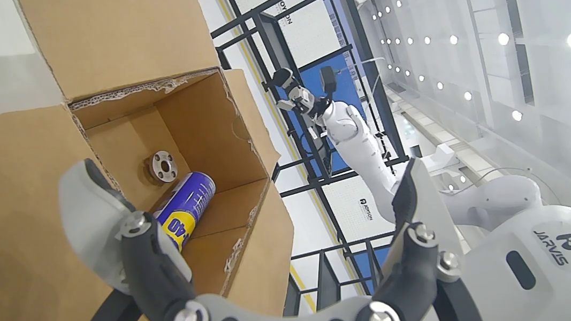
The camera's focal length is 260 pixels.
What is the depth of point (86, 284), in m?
0.130
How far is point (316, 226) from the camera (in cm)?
324.6
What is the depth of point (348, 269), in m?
3.697
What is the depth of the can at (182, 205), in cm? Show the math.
True span ≈ 5.8 cm
Edge pixels: (168, 197), (200, 217)
Span in the image = √((200 - 168)² + (217 - 197)²) = 38 px
Depth = focal length × true span / span in the image = 260 × 5.8 / 38 = 39.7 cm
